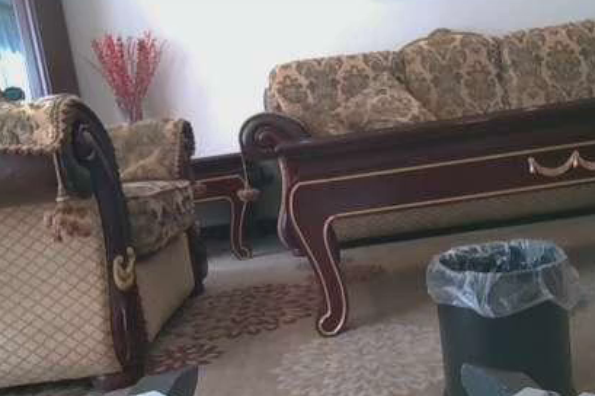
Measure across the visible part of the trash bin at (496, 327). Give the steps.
Real size ≈ 20.4 cm
Opposite edges: (441, 336), (567, 316)
Size in the image = √((567 - 441)² + (336 - 316)²) = 128 px
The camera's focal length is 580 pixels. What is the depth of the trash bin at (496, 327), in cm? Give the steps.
Depth = focal length · real size / size in the image = 580 · 20.4 / 128 = 92.4 cm
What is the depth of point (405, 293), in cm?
180.7
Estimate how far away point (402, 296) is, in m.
1.794
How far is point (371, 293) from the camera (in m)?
1.863
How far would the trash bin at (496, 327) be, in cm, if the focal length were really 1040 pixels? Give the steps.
Depth = focal length · real size / size in the image = 1040 · 20.4 / 128 = 165.8 cm
